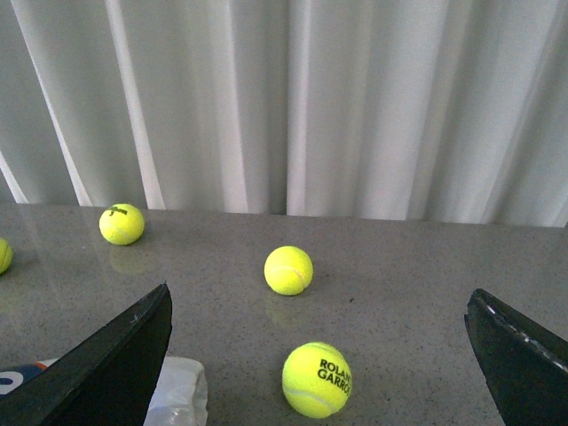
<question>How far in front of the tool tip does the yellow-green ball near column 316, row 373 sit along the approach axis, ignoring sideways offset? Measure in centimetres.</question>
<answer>13.3</answer>
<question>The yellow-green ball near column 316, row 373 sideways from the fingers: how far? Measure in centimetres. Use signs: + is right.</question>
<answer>+2.1</answer>
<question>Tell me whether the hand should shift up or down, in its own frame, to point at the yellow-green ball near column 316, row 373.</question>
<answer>down</answer>
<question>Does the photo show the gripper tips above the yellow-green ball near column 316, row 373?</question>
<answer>yes</answer>
